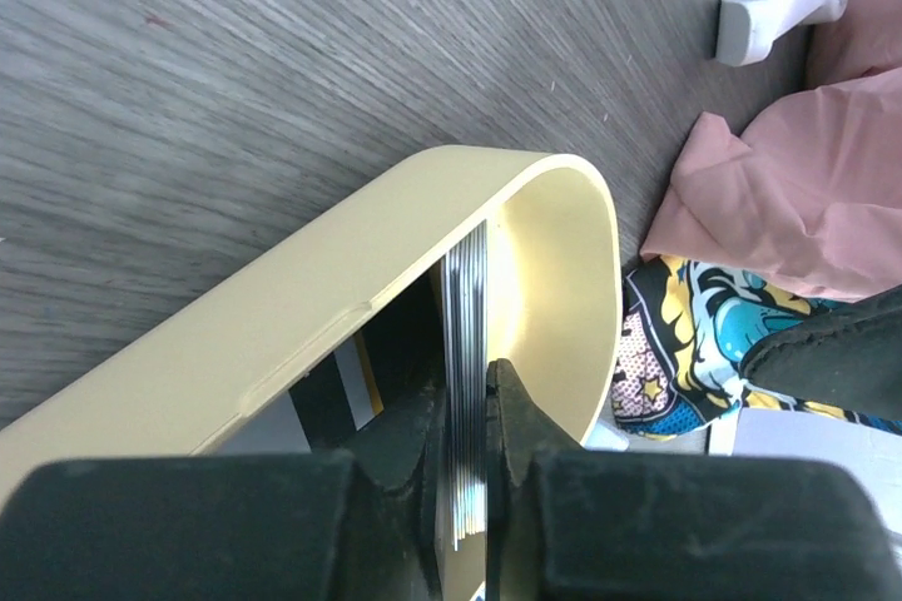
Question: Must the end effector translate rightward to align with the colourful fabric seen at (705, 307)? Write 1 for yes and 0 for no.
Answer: 1

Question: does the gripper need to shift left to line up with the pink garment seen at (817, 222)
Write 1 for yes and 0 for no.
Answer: 0

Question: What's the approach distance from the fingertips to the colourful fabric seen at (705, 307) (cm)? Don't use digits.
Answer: thirteen centimetres

